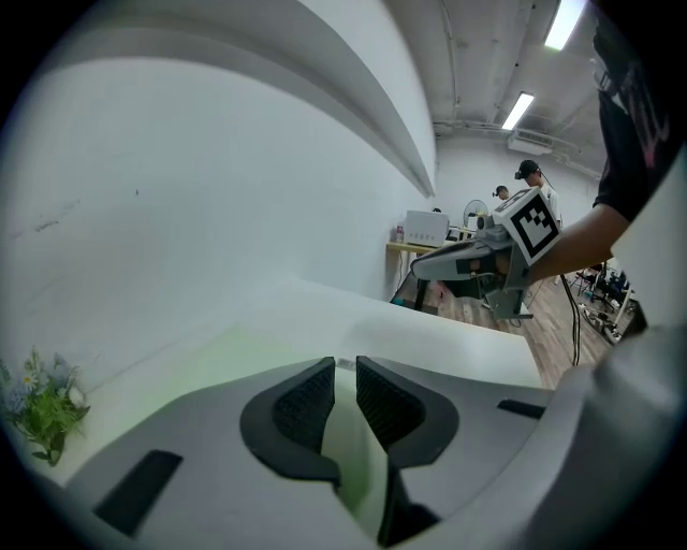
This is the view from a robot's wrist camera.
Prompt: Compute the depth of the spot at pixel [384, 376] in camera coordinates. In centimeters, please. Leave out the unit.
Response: 7.7

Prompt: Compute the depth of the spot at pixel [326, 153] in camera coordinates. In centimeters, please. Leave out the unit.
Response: 49.3

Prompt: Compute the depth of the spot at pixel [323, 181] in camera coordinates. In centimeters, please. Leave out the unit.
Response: 51.3

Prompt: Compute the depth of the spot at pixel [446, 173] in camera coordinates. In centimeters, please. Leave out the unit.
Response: 366.3

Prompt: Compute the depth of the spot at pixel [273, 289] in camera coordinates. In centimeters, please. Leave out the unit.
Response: 42.5

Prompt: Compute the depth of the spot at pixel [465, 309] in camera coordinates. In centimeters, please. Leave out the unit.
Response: 187.9

